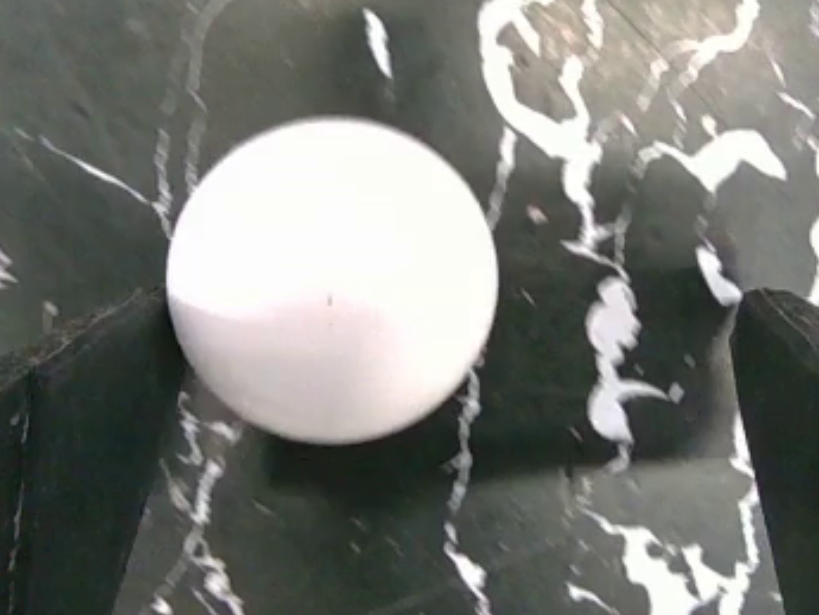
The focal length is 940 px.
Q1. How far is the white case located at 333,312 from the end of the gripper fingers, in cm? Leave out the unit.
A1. 2.3

